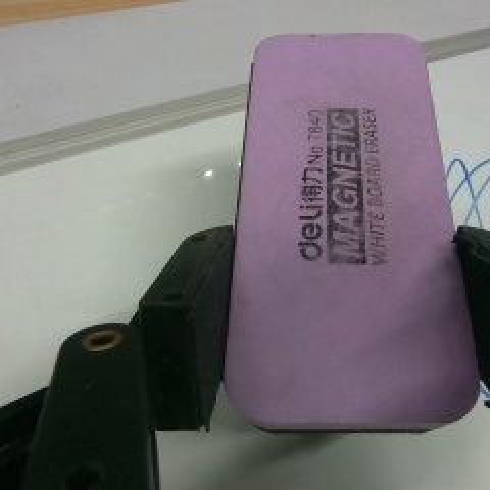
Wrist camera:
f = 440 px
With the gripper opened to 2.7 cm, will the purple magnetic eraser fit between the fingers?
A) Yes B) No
B)

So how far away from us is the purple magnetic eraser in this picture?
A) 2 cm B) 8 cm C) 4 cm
B)

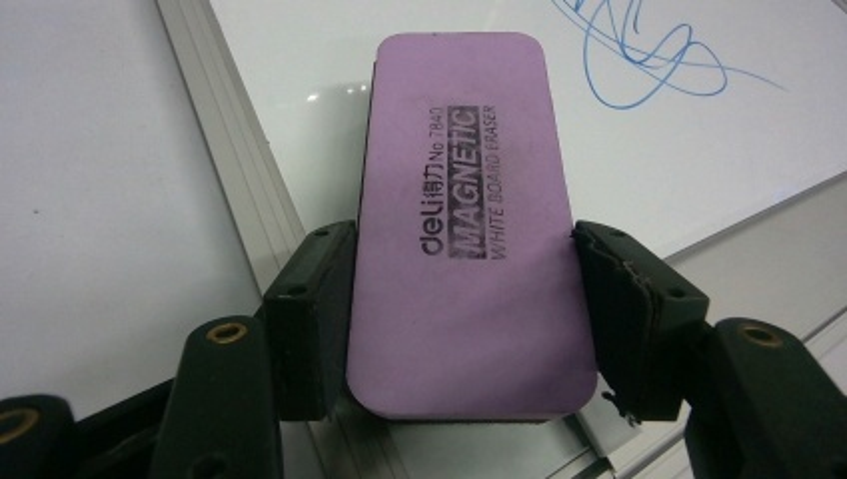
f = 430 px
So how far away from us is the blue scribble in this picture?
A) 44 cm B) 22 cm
B)

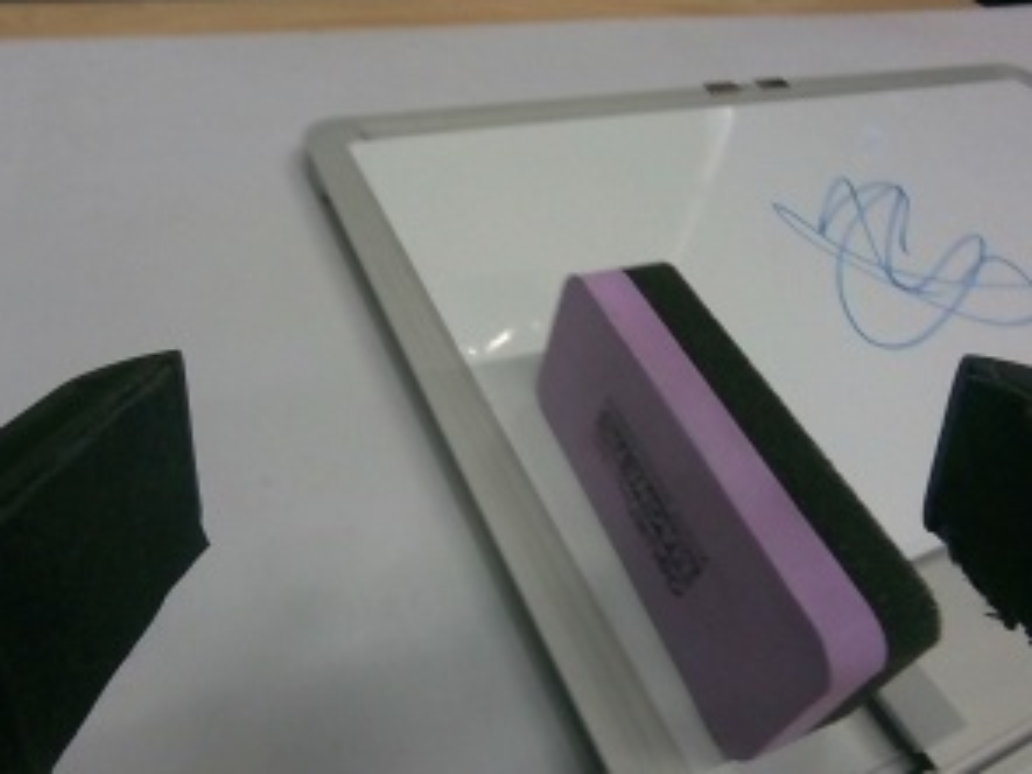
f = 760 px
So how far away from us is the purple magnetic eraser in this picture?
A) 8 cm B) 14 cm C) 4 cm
B)

